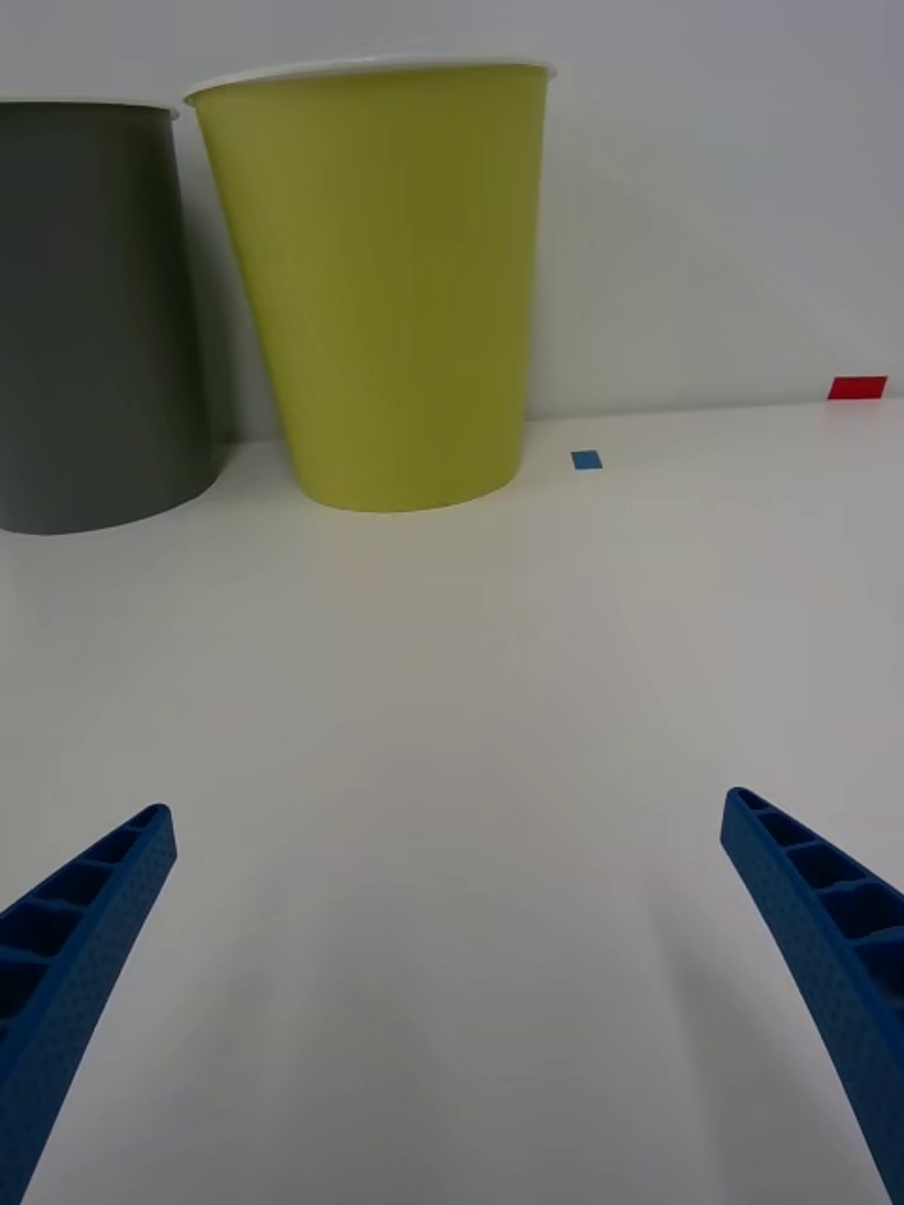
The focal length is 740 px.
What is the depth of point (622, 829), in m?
0.231
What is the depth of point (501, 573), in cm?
38.5
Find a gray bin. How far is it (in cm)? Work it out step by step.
Location: (102, 390)
Edges: (107, 104), (107, 526)
Size in pixels = 526 - 104 = 422 px
Real size ≈ 23.5 cm
Depth = focal length · real size / size in pixels = 740 · 23.5 / 422 = 41.2 cm
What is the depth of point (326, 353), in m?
0.416
